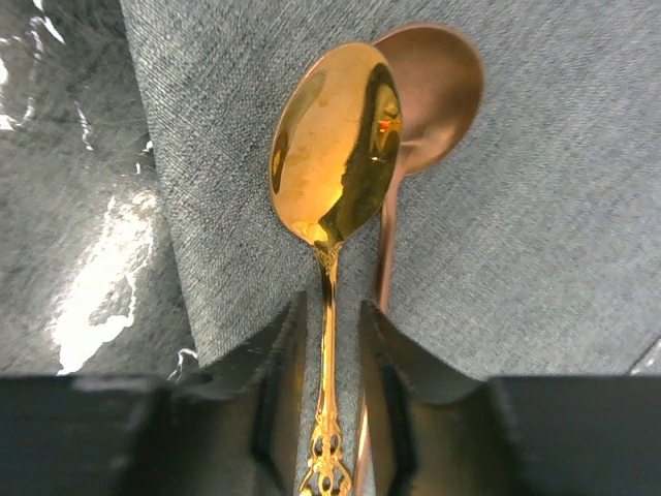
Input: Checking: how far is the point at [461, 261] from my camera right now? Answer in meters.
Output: 0.17 m
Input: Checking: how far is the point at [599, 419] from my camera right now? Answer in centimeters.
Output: 3 cm
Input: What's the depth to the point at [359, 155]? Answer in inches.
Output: 5 in
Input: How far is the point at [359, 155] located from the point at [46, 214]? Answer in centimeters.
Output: 10 cm
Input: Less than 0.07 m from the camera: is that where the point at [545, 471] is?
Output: yes
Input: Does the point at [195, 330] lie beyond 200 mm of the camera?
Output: no
